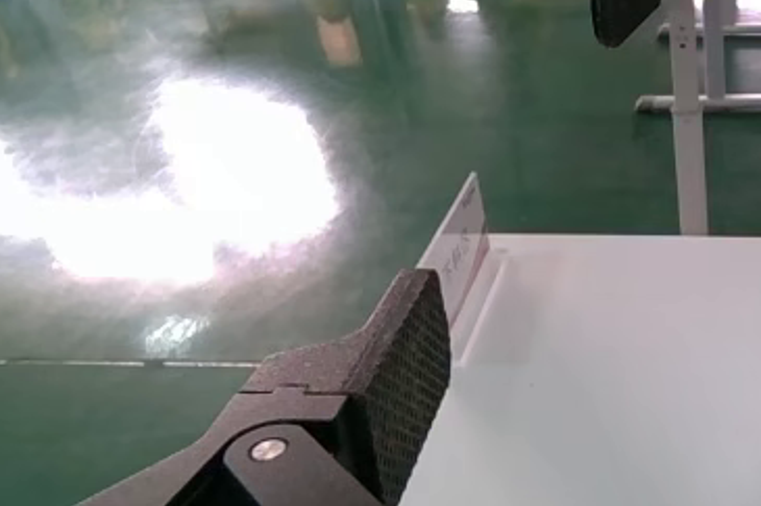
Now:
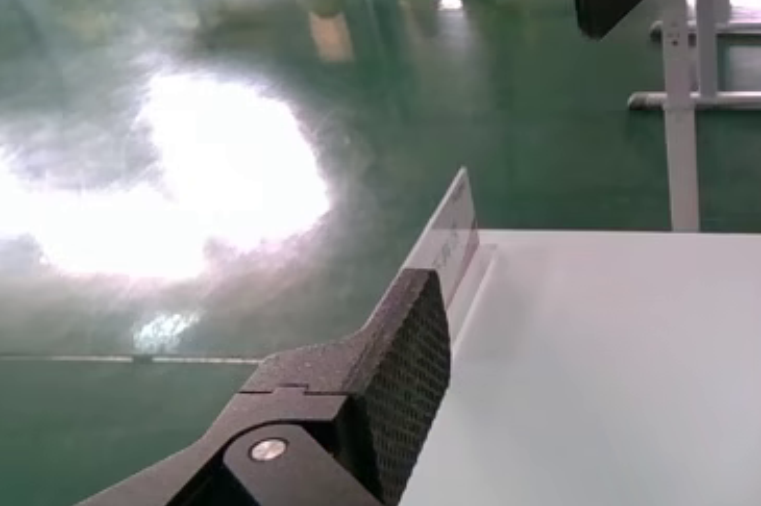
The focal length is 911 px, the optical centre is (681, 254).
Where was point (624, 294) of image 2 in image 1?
[634, 298]
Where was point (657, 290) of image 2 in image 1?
[667, 294]
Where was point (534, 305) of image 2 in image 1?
[544, 309]
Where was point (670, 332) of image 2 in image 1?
[680, 335]
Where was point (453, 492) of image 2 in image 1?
[465, 497]
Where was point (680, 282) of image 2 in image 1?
[690, 285]
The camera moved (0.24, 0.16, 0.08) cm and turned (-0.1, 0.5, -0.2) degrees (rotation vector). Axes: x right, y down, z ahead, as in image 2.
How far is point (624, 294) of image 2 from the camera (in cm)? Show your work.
In image 1: (634, 298)
Lens distortion: small
Corrected for the turn = (634, 298) rotated by (0.1, -0.5, 0.2) degrees = (626, 296)
Shift in x = 626 - 624 = 2 px, too small to triangulate
Depth: about 89.0 cm
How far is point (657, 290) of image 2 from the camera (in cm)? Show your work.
In image 1: (667, 294)
Lens distortion: small
Corrected for the turn = (667, 294) rotated by (0.1, -0.5, 0.2) degrees = (659, 292)
Shift in x = 659 - 657 = 2 px, too small to triangulate
Depth: about 89.4 cm
